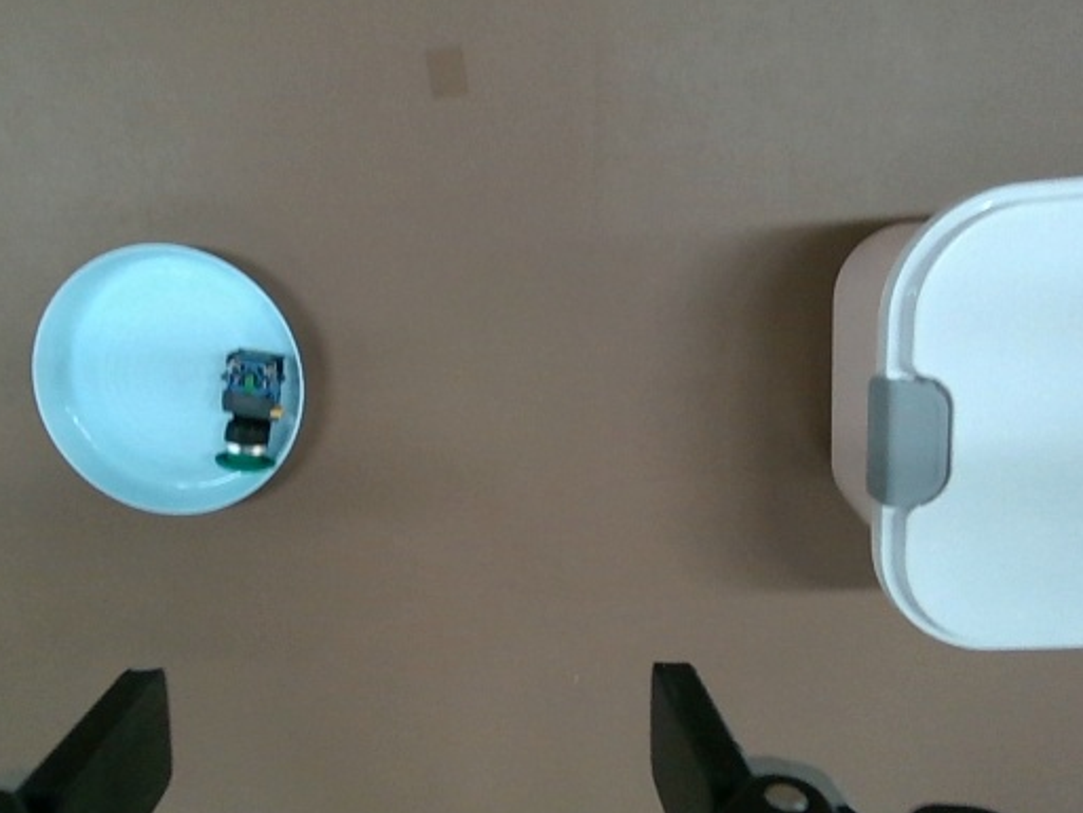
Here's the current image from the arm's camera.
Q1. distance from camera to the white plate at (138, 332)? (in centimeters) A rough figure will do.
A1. 56

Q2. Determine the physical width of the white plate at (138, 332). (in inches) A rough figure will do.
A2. 7

